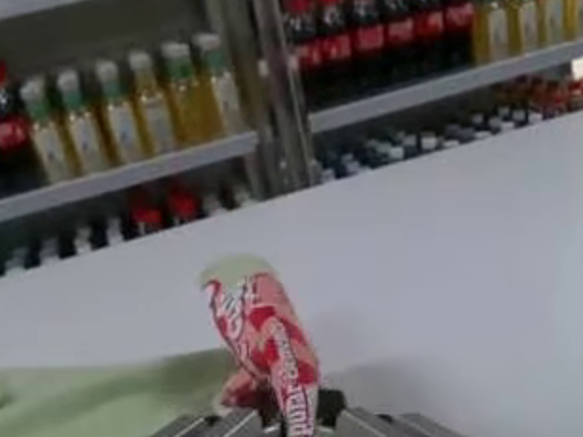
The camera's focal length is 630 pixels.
> What's the distance from my viewpoint to the surface at x=130, y=189?
Approx. 142 centimeters
> Estimate how far from the lens the surface at x=394, y=306 is.
Approx. 37 centimeters
> From the camera, how far is the surface at x=338, y=69?
Approx. 134 centimeters
> Is the camera closer to the surface at x=42, y=413 than to the surface at x=82, y=149? (Y/N)
Y
> Give me the range from the camera to the surface at x=346, y=14.
Approx. 133 centimeters
> What's the camera's distance to the surface at x=76, y=130?
Approx. 119 centimeters
